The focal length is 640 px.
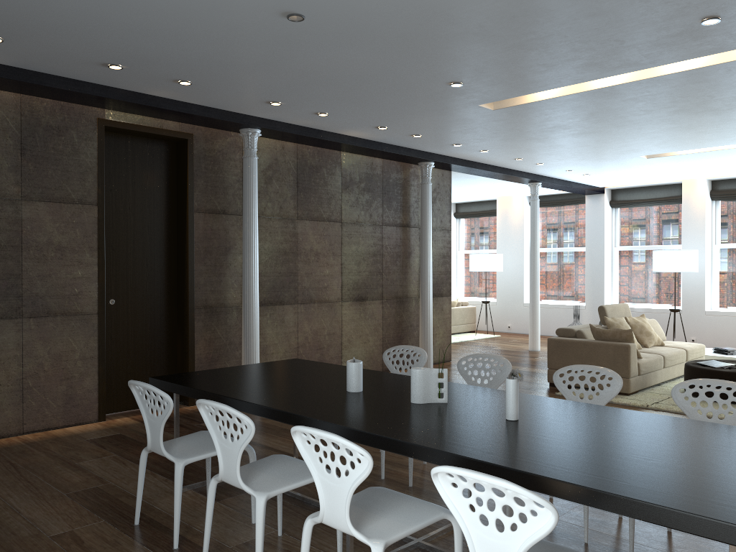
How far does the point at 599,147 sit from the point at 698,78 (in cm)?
303

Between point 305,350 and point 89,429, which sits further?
point 305,350

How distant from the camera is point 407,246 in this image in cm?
898

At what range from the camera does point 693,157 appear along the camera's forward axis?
9.07m

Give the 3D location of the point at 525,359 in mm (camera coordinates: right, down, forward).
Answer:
(2447, 1305, 9932)

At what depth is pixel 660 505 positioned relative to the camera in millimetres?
1846

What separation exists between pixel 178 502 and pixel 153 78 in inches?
140

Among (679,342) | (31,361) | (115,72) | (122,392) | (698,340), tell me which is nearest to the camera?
(115,72)

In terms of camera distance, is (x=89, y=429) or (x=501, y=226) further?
(x=501, y=226)

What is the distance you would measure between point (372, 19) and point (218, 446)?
274cm

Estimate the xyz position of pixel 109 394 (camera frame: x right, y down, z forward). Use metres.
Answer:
(-2.52, 1.15, 6.21)

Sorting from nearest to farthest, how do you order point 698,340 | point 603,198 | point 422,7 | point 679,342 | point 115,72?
point 422,7 → point 115,72 → point 679,342 → point 698,340 → point 603,198

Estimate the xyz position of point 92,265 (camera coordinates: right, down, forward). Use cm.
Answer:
(-253, -10, 584)

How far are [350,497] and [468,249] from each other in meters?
13.3

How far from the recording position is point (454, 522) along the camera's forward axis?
2.54 meters

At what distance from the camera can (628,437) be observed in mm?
2591

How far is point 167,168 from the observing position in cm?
662

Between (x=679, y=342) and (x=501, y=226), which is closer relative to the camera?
(x=679, y=342)

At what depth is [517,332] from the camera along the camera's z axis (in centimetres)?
1392

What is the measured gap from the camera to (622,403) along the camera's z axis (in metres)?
6.63

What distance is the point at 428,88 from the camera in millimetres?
5591

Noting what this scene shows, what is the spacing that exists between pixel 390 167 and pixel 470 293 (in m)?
7.07

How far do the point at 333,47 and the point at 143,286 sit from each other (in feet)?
10.8
